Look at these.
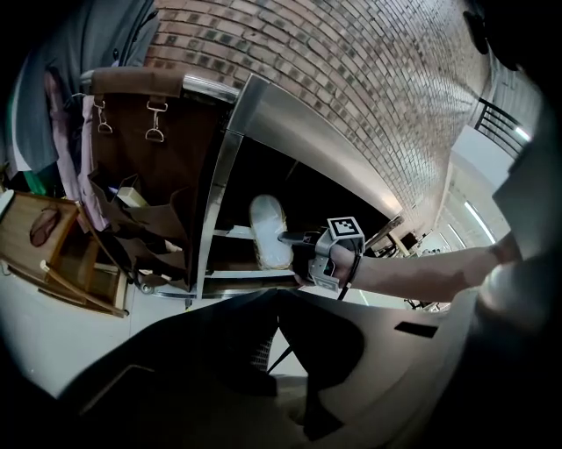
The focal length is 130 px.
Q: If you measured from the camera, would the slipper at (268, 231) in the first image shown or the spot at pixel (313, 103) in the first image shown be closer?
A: slipper at (268, 231) in the first image shown
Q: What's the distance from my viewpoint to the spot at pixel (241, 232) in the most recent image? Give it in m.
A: 0.341
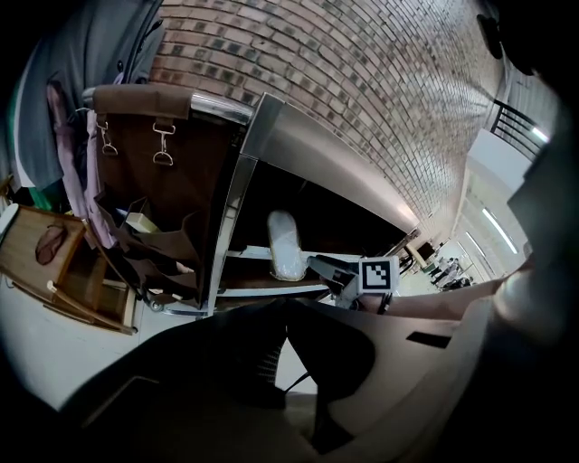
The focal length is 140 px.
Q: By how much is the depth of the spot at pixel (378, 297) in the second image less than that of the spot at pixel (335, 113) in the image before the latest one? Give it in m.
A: 0.341
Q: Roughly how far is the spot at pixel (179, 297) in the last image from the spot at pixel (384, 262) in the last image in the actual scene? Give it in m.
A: 0.598
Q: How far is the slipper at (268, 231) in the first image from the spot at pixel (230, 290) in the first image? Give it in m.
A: 0.604
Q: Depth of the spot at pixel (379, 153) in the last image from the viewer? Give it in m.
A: 0.741
